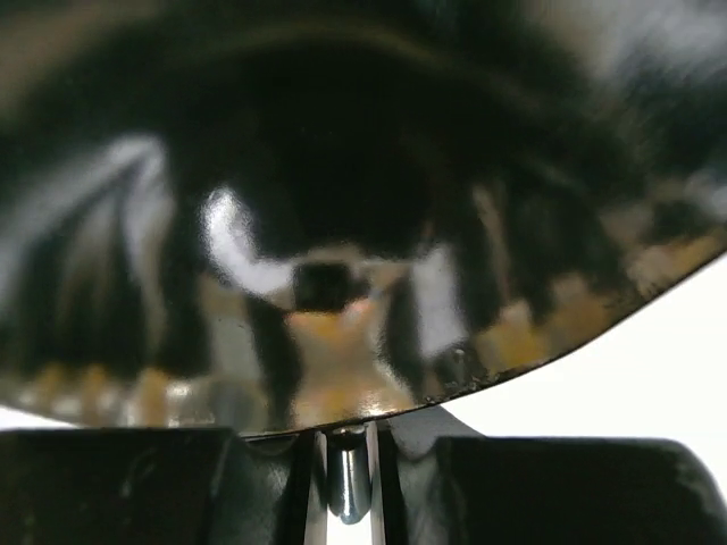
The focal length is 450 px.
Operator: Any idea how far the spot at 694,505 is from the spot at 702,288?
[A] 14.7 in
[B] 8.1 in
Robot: [A]
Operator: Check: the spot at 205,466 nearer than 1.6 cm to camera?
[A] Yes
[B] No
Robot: [B]
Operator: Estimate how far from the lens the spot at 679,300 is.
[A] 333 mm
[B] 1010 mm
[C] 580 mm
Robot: [A]
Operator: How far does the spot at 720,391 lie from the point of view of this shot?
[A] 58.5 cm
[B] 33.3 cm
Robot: [B]
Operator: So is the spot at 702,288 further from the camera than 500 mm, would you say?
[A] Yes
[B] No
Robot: [B]
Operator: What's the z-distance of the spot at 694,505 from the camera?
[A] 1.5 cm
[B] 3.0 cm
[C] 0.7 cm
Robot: [B]
